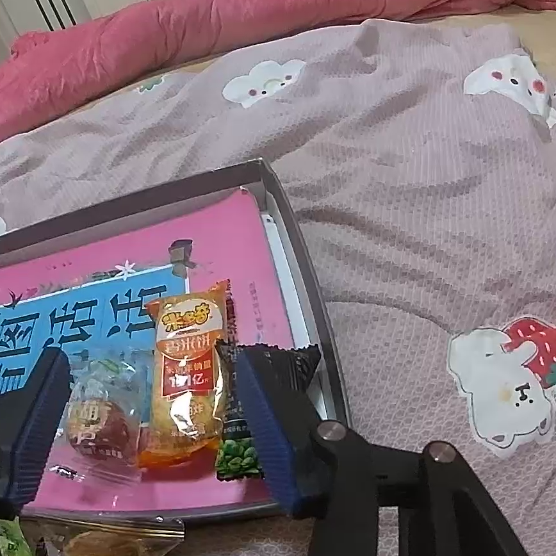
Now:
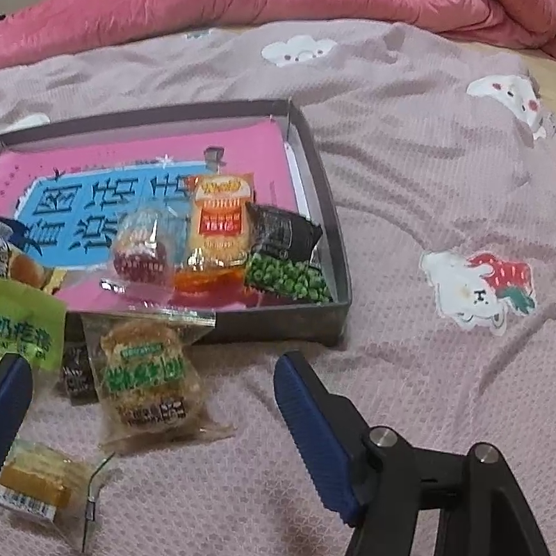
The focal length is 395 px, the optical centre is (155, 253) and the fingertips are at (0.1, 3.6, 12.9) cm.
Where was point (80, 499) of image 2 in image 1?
out of view
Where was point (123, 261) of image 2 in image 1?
[77, 446]
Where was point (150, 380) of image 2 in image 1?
out of view
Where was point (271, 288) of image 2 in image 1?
[254, 471]
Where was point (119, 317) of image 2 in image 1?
[78, 525]
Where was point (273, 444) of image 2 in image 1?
out of view
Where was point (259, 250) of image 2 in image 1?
[231, 433]
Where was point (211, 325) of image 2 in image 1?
[180, 538]
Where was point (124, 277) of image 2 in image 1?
[85, 456]
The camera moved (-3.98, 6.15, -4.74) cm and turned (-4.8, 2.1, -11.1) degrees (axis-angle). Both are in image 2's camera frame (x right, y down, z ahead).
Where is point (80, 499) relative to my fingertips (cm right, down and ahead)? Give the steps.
Same point in image 1: out of view, so can't triangulate
Depth by eye ≈ 14.2 cm
Right of the camera ≈ -3.2 cm
Down from the camera ≈ 10.5 cm
From the fingertips = (right, down, depth) - fingertips = (-3.2, 10.5, 14.2) - (0.1, 3.6, 12.9) = (-3.3, 6.9, 1.3) cm
Between the fingers? no
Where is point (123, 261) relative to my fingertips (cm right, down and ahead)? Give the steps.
Same point in image 1: (77, 446)
Lens distortion: too large to triangulate
Depth by eye ≈ 21.6 cm
Right of the camera = (x - centre x) × depth / focal length = (123 - 155) × 21.6 / 395 = -1.7 cm
Down from the camera = (y - centre y) × depth / focal length = (261 - 253) × 21.6 / 395 = 0.4 cm
From the fingertips = (right, down, depth) - fingertips = (-1.7, 0.4, 21.6) - (0.1, 3.6, 12.9) = (-1.8, -3.2, 8.7) cm
Between the fingers? no
